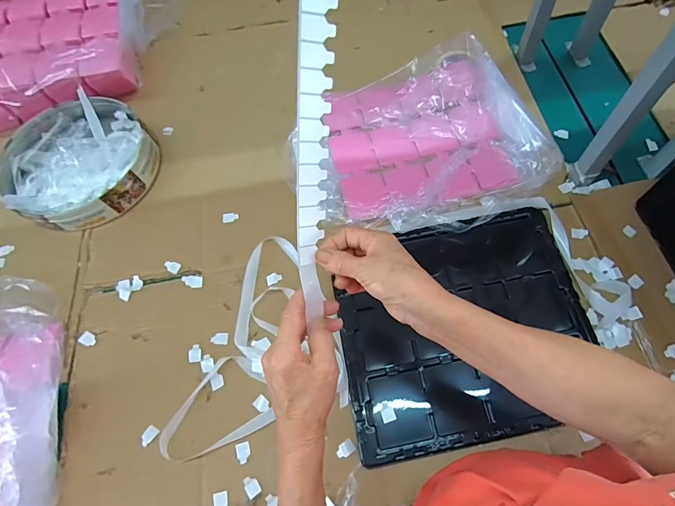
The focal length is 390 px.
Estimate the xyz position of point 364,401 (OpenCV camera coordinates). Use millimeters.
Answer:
(41, 214, 559)

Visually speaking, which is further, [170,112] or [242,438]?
[170,112]

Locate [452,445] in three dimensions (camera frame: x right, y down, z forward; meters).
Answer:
(0.157, 0.260, 0.511)

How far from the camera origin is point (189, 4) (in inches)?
39.46

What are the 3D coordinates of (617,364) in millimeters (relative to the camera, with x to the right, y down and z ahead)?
(234, 93, 301)

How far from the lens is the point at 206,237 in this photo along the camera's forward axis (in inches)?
28.83

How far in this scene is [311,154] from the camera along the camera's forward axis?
1.182 feet

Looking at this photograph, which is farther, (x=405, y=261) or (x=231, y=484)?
(x=231, y=484)

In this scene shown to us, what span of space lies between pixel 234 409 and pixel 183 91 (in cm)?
67.7

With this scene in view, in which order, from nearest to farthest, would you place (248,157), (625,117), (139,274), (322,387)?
(322,387)
(625,117)
(139,274)
(248,157)

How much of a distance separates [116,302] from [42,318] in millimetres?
98

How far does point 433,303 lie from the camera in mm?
338

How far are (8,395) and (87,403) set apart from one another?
9.9 cm

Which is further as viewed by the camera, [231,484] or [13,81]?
[13,81]

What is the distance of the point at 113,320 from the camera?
0.685 m

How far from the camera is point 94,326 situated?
68.9 cm

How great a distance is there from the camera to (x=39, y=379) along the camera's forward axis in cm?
60.0

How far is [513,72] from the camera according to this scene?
0.810 metres

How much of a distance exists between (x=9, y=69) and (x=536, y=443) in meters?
1.172

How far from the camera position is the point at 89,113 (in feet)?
2.720

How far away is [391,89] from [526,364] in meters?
0.661

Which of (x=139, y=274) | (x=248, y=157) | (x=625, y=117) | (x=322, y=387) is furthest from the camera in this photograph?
(x=248, y=157)

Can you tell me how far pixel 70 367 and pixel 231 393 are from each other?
0.875ft
